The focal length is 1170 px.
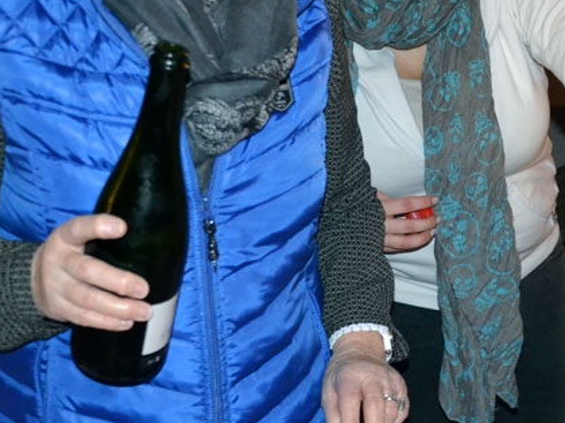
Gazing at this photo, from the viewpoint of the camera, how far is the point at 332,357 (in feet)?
4.59

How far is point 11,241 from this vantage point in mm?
1197

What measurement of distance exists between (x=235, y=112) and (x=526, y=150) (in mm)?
795

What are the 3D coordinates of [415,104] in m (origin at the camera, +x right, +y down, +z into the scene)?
(0.21, -0.17, 1.85)

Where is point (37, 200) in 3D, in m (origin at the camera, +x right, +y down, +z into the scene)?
(-0.25, -0.01, 1.21)

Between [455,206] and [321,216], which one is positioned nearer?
[321,216]

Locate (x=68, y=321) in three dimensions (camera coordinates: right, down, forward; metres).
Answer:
(-0.19, 0.10, 1.08)

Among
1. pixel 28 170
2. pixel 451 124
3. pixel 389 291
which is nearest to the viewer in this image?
pixel 28 170

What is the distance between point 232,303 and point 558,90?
3.09m

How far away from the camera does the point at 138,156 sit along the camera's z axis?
3.86 ft

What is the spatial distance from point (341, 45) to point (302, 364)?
0.39m

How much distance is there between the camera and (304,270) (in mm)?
1369

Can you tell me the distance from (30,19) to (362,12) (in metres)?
0.71

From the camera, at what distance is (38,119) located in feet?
3.83

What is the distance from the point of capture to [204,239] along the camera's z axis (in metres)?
1.22

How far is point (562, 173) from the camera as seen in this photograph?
434 cm

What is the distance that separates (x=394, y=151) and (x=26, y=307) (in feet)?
2.73

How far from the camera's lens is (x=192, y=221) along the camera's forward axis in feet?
3.97

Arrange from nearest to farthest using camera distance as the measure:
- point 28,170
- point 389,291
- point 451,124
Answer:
point 28,170
point 389,291
point 451,124

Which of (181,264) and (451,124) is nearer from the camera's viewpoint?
(181,264)

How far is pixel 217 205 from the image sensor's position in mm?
1228

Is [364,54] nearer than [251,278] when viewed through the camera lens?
No

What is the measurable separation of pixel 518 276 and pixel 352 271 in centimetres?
47
